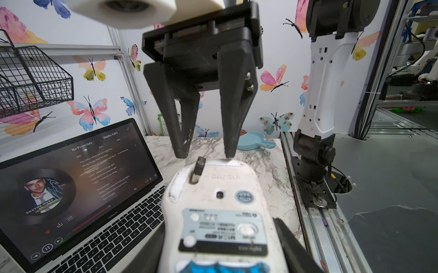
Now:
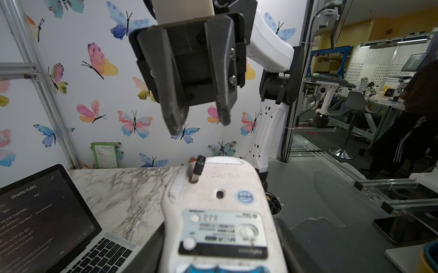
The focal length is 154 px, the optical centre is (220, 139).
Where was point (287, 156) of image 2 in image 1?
[364, 131]
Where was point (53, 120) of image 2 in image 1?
[132, 94]
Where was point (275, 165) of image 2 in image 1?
[346, 141]
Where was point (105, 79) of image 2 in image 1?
hidden
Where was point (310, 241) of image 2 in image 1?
[399, 232]
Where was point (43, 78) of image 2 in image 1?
[125, 58]
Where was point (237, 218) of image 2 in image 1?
moved
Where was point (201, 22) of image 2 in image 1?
moved
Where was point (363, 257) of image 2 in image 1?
out of view
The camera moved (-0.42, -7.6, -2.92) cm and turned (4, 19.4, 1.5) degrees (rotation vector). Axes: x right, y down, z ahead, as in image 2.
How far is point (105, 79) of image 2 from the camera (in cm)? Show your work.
Same point in image 1: hidden, so can't triangulate
Depth ≈ 60.9 cm
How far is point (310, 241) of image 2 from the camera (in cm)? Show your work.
Same point in image 1: (399, 232)
Lens distortion: small, but non-square pixels can throw off triangulation
Depth ≈ 43.5 cm
